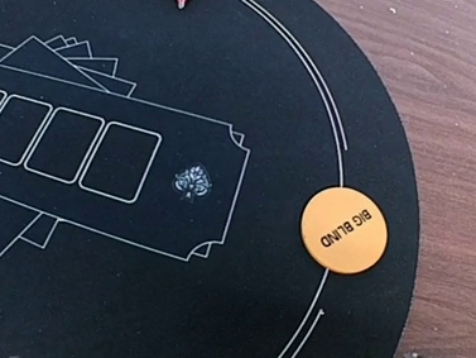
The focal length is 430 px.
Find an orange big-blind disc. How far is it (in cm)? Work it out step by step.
Position in the image: (345, 229)
Opposite edges: (311, 198), (376, 263)
Apparent size = sqrt((376 - 311)^2 + (263 - 198)^2) = 92 px
True size ≈ 4.9 cm
Depth = focal length * true size / apparent size = 430 * 4.9 / 92 = 22.9 cm
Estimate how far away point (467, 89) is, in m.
0.295
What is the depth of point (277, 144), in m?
0.247
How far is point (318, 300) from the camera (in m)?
0.200
